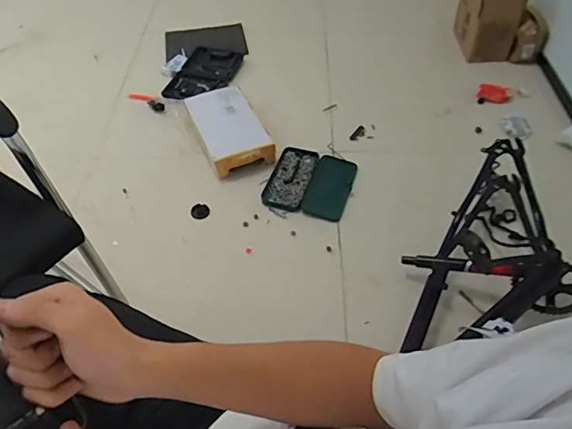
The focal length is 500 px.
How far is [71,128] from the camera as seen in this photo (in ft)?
5.609

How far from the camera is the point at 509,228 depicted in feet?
4.646

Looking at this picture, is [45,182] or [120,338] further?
[45,182]

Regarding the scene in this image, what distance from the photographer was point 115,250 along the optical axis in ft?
4.484

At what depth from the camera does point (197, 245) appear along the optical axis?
134.3 cm

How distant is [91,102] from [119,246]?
0.721 metres

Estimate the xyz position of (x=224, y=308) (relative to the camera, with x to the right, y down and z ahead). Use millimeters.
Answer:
(-166, 252, 1328)

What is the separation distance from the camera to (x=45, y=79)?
6.335ft

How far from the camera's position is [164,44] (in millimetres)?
2053

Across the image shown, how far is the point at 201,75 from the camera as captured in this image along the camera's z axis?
1889 millimetres

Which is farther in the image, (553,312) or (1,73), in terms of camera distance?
(1,73)

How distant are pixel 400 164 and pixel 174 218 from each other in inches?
28.53

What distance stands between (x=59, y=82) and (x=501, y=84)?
167.1 cm

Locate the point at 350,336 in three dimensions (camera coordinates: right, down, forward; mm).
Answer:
(157, 298, 1224)

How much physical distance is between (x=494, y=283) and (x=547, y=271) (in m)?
0.121

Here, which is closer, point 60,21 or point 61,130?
point 61,130

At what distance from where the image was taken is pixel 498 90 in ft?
6.012

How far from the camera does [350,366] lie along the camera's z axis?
1.443 ft

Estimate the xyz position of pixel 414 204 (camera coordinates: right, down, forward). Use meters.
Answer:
(0.401, -0.033, 1.586)

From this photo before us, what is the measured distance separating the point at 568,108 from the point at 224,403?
1603 mm

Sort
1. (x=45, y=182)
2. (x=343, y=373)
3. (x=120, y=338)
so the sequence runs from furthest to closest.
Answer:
(x=45, y=182), (x=343, y=373), (x=120, y=338)

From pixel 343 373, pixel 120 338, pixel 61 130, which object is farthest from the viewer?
pixel 61 130

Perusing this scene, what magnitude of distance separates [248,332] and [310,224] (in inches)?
13.59
